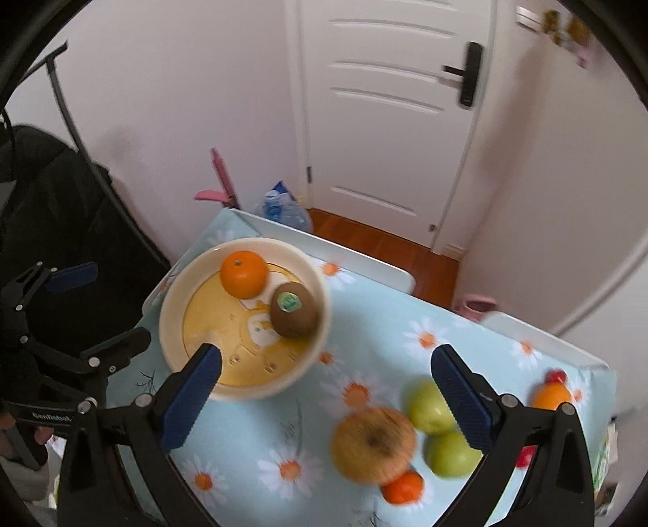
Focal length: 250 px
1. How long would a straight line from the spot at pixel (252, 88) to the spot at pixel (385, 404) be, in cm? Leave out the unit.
105.0
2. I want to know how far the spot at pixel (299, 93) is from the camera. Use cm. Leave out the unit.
92.1
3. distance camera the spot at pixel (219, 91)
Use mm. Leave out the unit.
614
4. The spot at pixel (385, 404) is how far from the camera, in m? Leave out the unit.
0.224
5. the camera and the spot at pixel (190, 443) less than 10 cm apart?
no
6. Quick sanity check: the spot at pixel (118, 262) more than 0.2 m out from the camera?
yes
